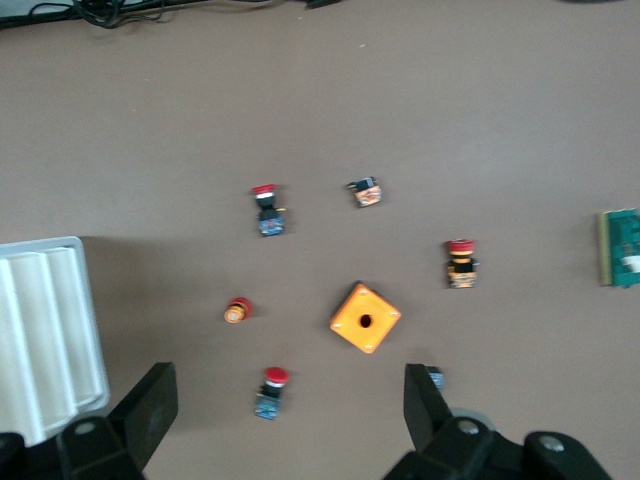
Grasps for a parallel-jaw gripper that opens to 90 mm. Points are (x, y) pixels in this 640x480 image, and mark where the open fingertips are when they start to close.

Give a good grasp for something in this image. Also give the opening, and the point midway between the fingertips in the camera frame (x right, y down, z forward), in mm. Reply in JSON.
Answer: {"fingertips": [[222, 312], [255, 307]], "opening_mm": 55, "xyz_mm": [-137, 107, 632]}

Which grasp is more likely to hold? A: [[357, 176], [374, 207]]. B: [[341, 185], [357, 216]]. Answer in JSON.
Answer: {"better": "A", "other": "slips"}

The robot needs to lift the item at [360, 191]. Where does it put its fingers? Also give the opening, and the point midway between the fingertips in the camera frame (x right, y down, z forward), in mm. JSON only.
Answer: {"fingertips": [[360, 174], [371, 210]], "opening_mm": 60, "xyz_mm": [69, -83, 619]}

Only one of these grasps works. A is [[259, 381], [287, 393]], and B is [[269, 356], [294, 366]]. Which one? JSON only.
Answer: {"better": "A", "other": "misses"}

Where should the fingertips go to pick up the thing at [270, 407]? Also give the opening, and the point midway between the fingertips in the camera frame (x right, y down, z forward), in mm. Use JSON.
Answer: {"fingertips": [[255, 385], [287, 394]], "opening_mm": 55, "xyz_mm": [-87, 246, 653]}

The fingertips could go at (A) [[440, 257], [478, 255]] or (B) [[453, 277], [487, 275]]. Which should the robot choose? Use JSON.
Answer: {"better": "A", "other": "finger_hits_object"}

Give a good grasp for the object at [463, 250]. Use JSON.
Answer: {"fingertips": [[441, 263], [476, 261]]}

